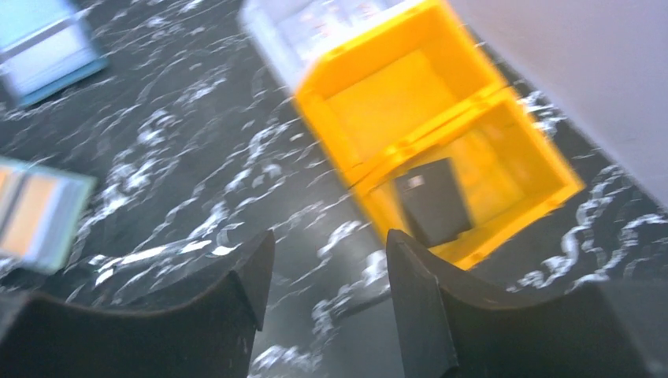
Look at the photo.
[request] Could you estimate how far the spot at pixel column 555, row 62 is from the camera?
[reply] Roughly 38.0 cm.
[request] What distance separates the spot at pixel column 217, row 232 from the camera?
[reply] Roughly 38.0 cm.
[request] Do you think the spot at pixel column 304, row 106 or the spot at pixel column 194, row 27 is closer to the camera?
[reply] The spot at pixel column 304, row 106.
